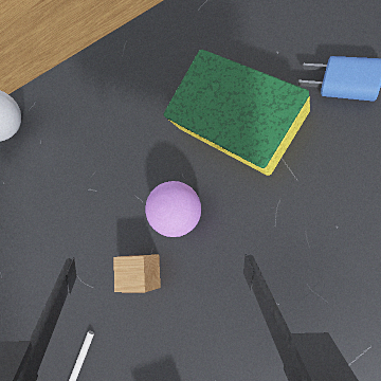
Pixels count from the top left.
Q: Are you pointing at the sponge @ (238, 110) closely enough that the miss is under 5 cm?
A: no
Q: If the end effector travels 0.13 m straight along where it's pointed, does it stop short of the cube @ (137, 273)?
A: no
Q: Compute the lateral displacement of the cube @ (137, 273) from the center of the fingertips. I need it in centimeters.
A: Should be 2 cm to the left.
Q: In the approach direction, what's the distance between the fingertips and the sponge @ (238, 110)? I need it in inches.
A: Around 4 in to go.
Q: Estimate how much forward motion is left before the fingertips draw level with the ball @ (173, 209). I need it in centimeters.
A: 7 cm in the pointing direction.
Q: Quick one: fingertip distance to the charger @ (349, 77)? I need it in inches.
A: Distance is 7 in.
